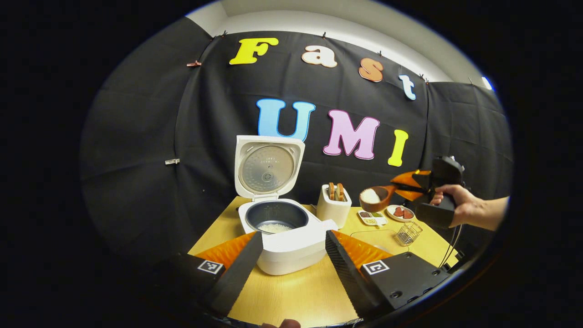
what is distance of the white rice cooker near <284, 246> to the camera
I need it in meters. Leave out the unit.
0.290
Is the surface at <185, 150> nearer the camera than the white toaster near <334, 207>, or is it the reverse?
white toaster near <334, 207>
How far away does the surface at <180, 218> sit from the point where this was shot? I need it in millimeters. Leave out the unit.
701
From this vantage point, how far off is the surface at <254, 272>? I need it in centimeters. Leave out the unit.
32.6
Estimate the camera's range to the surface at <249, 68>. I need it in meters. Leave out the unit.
0.638
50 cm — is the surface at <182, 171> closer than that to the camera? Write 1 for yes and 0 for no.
0
